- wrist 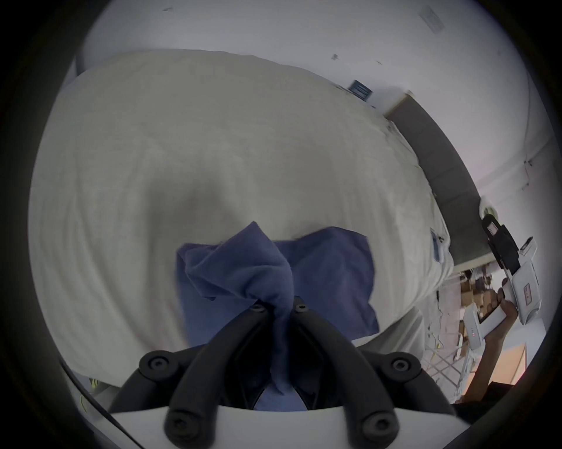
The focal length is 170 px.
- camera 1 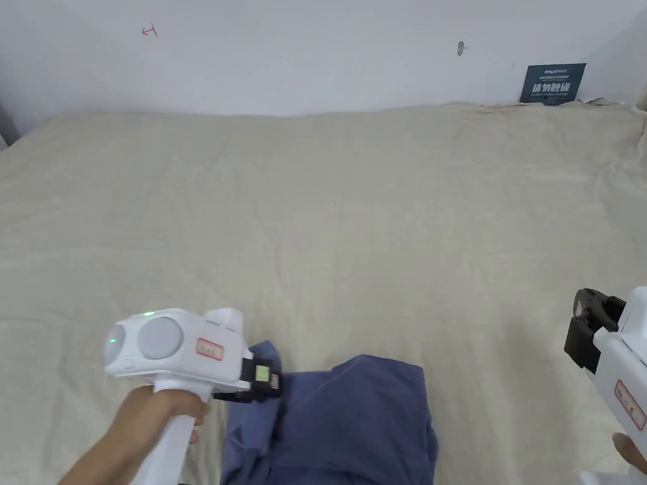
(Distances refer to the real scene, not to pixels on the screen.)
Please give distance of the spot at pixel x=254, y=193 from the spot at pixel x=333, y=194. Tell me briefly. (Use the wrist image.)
~0.173 meters

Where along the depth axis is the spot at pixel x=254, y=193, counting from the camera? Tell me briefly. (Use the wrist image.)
Roughly 0.262 meters.

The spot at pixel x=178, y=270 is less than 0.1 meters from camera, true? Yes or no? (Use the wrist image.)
no

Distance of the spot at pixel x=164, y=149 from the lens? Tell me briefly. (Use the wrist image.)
The depth is 0.219 meters.

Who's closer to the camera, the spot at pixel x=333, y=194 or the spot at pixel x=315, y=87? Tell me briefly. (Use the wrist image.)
The spot at pixel x=333, y=194, I think.

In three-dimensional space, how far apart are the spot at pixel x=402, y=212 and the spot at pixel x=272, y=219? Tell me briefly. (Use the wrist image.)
It's about 0.472 meters.

